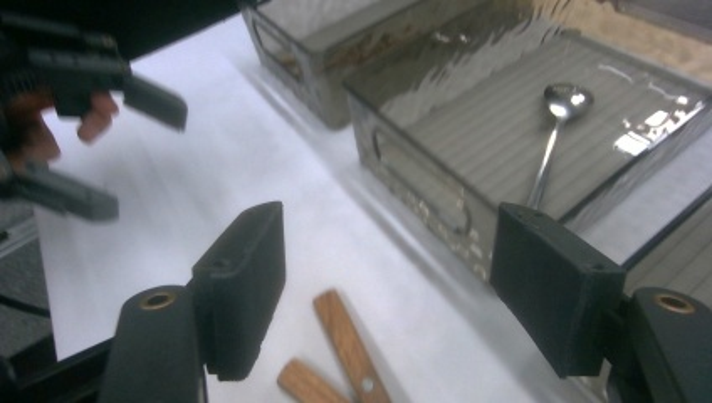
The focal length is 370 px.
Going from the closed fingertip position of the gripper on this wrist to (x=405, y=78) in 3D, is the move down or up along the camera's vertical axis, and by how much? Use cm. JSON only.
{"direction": "up", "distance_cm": 9.7}

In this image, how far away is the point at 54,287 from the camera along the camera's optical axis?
261mm

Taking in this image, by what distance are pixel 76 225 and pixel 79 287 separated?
0.061 meters

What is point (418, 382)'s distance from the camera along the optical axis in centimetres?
19.7

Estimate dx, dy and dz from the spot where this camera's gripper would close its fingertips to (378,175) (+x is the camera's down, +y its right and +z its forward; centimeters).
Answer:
(-2.6, 0.8, 15.7)

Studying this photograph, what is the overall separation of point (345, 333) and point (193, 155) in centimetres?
21.5

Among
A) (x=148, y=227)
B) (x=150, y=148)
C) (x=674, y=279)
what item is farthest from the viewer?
(x=150, y=148)

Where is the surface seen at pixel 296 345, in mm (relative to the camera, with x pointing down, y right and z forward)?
(85, -35, 216)

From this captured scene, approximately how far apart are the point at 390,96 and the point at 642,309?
0.230 m

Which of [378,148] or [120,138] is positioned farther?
[120,138]

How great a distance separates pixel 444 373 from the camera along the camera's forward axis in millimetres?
198

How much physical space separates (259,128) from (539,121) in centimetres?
23.9

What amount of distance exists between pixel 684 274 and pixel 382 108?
21.2 cm

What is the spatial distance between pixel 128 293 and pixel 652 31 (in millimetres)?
453

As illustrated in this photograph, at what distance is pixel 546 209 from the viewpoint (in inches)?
9.67

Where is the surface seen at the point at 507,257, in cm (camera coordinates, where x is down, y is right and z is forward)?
(1.4, 3.9, 9.2)

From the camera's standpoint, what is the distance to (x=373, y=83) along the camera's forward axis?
251mm

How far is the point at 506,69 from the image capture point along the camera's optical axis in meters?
0.333

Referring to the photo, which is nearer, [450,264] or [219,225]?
[450,264]

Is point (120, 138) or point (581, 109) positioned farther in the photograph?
point (120, 138)

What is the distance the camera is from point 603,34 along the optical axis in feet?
1.091

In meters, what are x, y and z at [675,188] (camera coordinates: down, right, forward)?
(-0.008, 0.215, 0.243)

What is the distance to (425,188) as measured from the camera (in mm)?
215

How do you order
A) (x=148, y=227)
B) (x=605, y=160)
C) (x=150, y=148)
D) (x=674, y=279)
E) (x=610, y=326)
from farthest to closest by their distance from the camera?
(x=150, y=148)
(x=148, y=227)
(x=605, y=160)
(x=674, y=279)
(x=610, y=326)

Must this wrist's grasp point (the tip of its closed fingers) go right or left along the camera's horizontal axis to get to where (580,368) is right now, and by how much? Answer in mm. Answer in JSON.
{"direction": "right", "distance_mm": 36}

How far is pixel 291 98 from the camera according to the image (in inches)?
13.85

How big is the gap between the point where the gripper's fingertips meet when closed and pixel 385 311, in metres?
0.125
